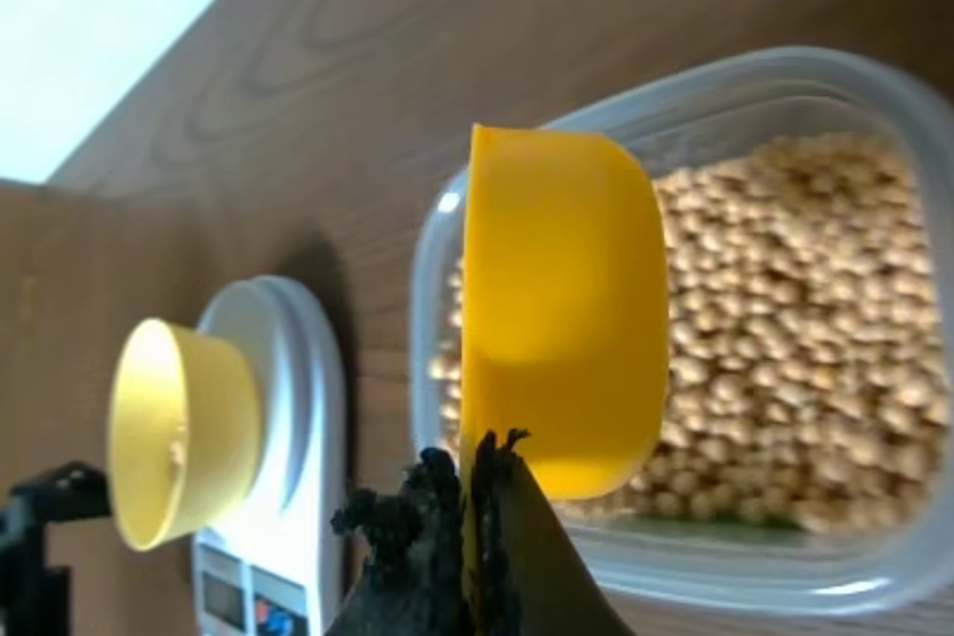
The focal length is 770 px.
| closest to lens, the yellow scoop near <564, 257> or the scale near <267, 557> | yellow scoop |
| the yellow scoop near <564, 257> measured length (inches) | 2.2 |
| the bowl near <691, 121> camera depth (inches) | 7.3 |
